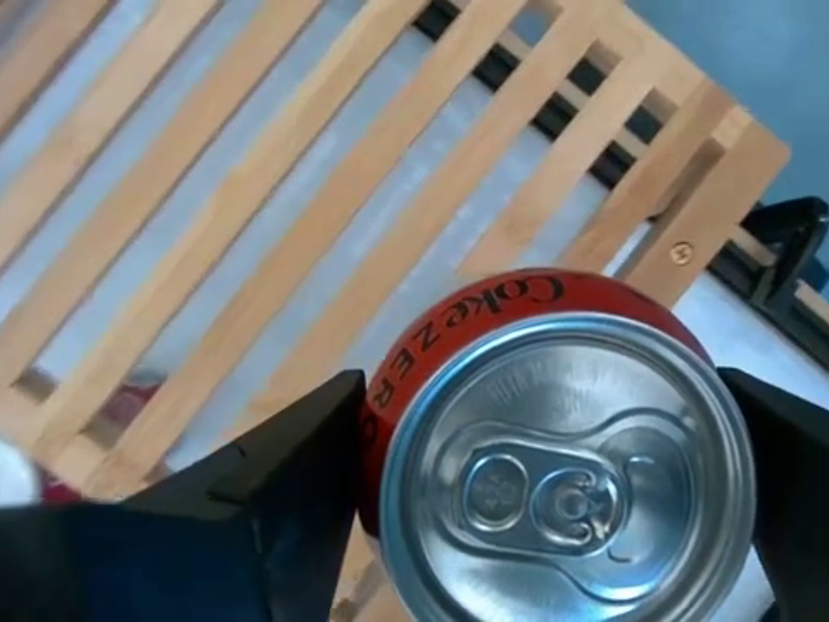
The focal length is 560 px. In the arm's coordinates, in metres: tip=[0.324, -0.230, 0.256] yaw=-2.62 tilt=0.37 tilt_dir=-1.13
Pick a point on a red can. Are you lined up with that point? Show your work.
Red can: pixel (565, 484)
Spot straight below the gripper: (548, 406)
Offset right in the image ≈ -0.001 m
Offset up in the image ≈ -0.006 m
Image right, in the arm's axes = (cos(yaw), sin(yaw)) = (cos(-2.62), sin(-2.62)) = (-0.867, -0.498)
Image up, in the arm's axes = (-sin(yaw), cos(yaw)) = (0.498, -0.867)
Move = offset right · image right + offset up · image up = -0.001 · (-0.867, -0.498) + (-0.006) · (0.498, -0.867) = (-0.002, 0.006) m
New position = tip + move = (0.324, -0.230) + (-0.002, 0.006) = (0.322, -0.224) m
Length of the move = √((-0.002)² + 0.006²) = 0.006 m
Lined up (within 0.02 m)? 0.006 < 0.02, so yes
